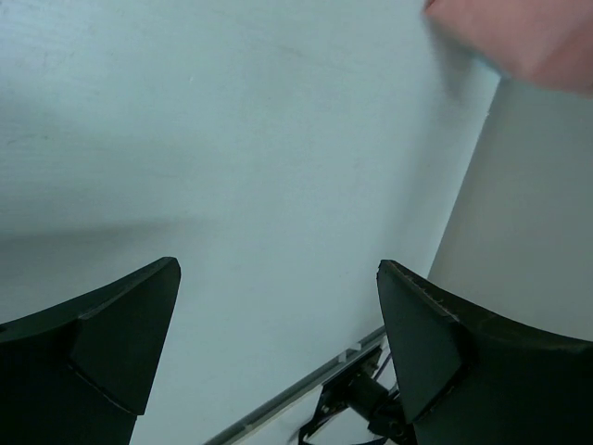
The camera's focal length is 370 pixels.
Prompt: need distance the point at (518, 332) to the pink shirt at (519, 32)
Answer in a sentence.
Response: They're about 40.6cm apart.

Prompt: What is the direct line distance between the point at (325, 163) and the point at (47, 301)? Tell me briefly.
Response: Estimated: 24.2cm.

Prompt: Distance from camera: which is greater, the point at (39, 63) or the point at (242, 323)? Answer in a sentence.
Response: The point at (242, 323) is deeper.

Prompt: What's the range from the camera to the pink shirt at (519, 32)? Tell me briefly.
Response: 36.3cm from the camera.

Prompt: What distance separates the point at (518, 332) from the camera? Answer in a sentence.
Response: The depth is 7.4cm.

